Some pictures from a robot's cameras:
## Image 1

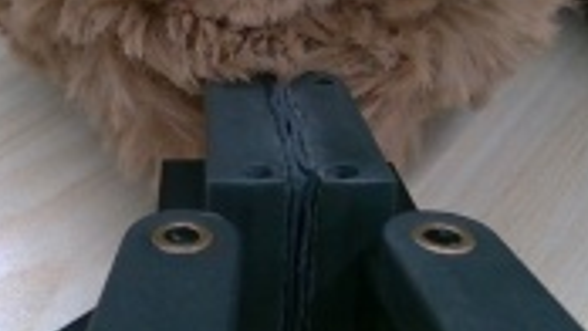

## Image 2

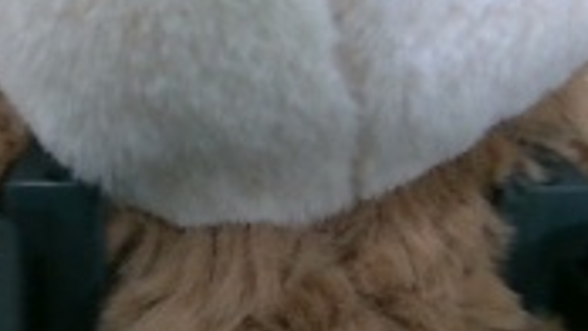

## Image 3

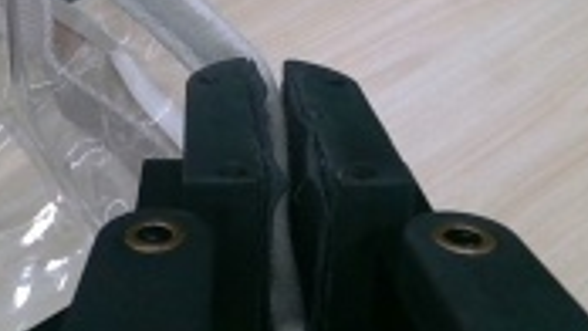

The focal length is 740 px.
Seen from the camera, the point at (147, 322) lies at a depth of 6 cm.
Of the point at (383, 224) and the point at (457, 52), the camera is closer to the point at (383, 224).
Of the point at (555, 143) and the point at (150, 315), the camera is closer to the point at (150, 315).
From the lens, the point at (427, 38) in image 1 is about 12 cm away.
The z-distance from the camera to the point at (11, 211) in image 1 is 15 cm.
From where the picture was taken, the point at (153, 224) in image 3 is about 7 cm away.
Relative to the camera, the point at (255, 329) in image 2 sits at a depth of 8 cm.
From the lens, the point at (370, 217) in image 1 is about 8 cm away.
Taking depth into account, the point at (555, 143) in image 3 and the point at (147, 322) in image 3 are 27 cm apart.
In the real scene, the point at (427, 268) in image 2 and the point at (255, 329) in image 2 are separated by 2 cm, point to point.
